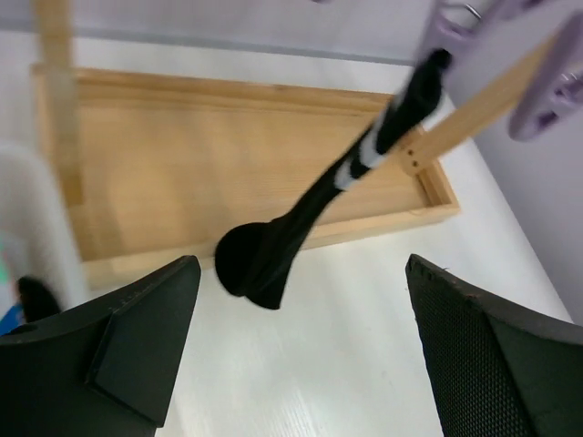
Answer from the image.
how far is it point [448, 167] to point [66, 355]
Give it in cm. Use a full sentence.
From point [448, 167] to point [66, 355] it is 75 centimeters.
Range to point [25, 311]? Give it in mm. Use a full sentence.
Seen from the camera, point [25, 311] lies at a depth of 254 millimeters.
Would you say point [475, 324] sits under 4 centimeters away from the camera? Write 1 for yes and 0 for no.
0
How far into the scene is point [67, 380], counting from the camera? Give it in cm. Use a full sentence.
From the viewpoint of this photo, point [67, 380] is 7 centimeters away.
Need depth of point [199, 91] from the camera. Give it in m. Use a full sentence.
From where the picture was taken, point [199, 91] is about 0.46 meters away.
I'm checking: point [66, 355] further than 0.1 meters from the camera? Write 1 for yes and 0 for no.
0
